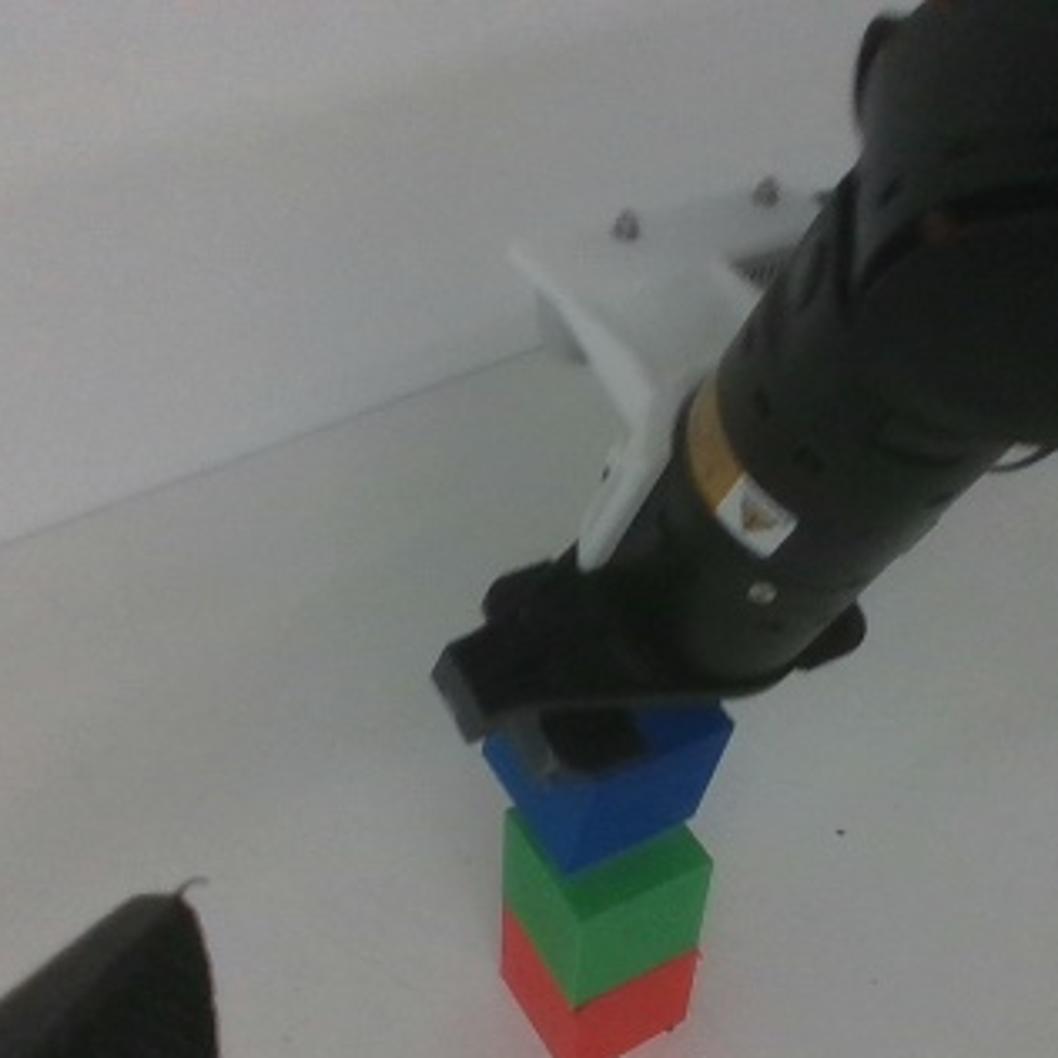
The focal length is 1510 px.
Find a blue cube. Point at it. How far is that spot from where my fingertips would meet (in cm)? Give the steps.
Where the fingertips would meet: at (690, 974), depth ≈ 11.9 cm
Blue cube: at (594, 815), depth ≈ 43.4 cm
Ahead = object depth − fingertip depth = 43.4 − 11.9 = 31.5 cm
Right of the fingertips ≈ -1.8 cm
Down from the fingertips ≈ 3.0 cm
Straight-line distance = √(ahead² + right² + down²) = √(31.5² + (-1.8)² + 3.0²) = 31.7 cm
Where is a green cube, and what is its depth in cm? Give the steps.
Position in the image: (607, 919)
Edge pixels: (508, 905), (698, 924)
Size in the image = √((698 − 508)² + (924 − 905)²) = 191 px
Physical size ≈ 6.3 cm
Depth = focal length × physical size / size in the image = 1510 × 6.3 / 191 = 49.8 cm
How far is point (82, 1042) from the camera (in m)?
0.093
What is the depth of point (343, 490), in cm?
73.6
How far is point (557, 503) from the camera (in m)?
0.737
